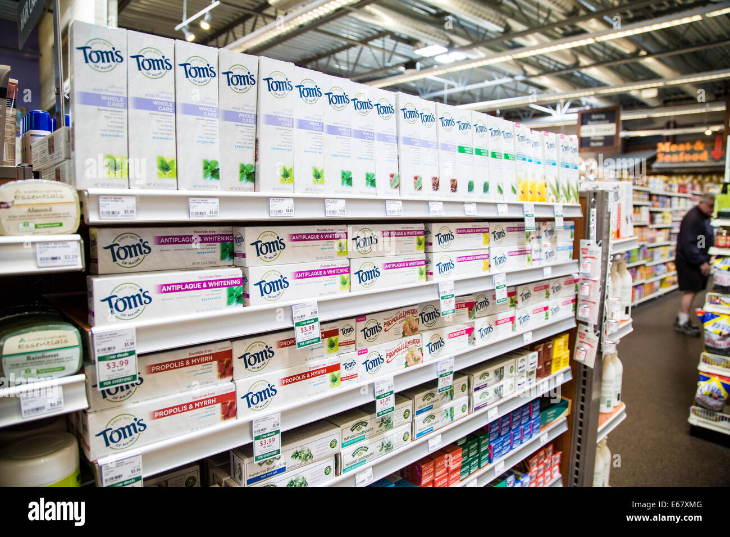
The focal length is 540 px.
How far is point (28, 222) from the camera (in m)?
0.64
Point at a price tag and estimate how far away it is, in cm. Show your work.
Position in the image: (115, 357)
Edge pixels: (113, 386), (117, 328)
Span in the image = √((117 − 113)² + (386 − 328)²) = 58 px
True span ≈ 7.4 cm
Depth = focal length × true span / span in the image = 540 × 7.4 / 58 = 68.9 cm
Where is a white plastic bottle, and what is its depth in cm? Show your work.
Position in the image: (625, 289)
Edge pixels: (623, 258), (627, 319)
Span in the image = √((627 − 623)² + (319 − 258)²) = 61 px
True span ≈ 19.4 cm
Depth = focal length × true span / span in the image = 540 × 19.4 / 61 = 171.7 cm
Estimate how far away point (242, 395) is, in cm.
83.4
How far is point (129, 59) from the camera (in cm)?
71.1
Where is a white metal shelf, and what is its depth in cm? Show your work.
Position in the image: (282, 310)
Edge pixels: (89, 340), (574, 270)
Span in the image = √((574 − 89)² + (340 − 270)²) = 490 px
True span ≈ 76.0 cm
Depth = focal length × true span / span in the image = 540 × 76.0 / 490 = 83.8 cm
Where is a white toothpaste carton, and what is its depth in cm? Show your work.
Position in the image: (97, 105)
Edge pixels: (95, 24), (102, 187)
Span in the image = √((102 − 95)² + (187 − 24)²) = 163 px
True span ≈ 20.9 cm
Depth = focal length × true span / span in the image = 540 × 20.9 / 163 = 69.2 cm
